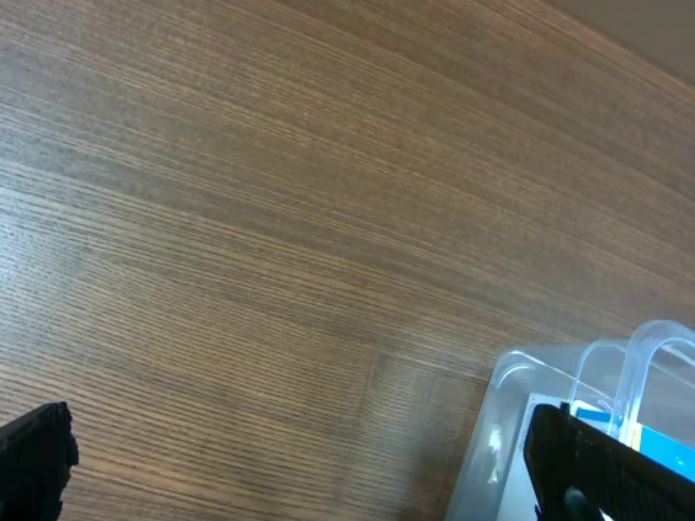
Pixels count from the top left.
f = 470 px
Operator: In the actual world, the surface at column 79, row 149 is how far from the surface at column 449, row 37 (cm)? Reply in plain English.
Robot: The direct distance between the surface at column 79, row 149 and the surface at column 449, row 37 works out to 24.5 centimeters.
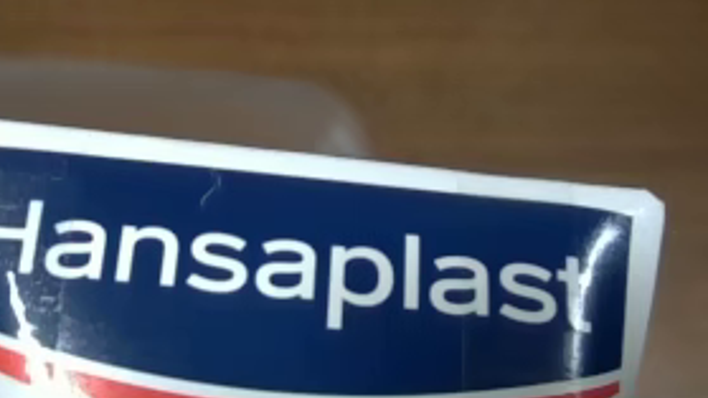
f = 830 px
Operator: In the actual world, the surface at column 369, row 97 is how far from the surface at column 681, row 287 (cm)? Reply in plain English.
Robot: The direct distance between the surface at column 369, row 97 and the surface at column 681, row 287 works out to 15.6 centimeters.
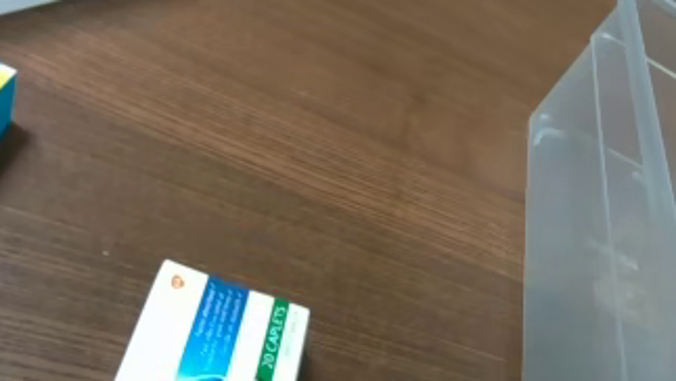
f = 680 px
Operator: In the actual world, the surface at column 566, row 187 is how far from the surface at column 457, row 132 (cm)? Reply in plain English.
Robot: The direct distance between the surface at column 566, row 187 and the surface at column 457, row 132 works out to 7.4 centimeters.
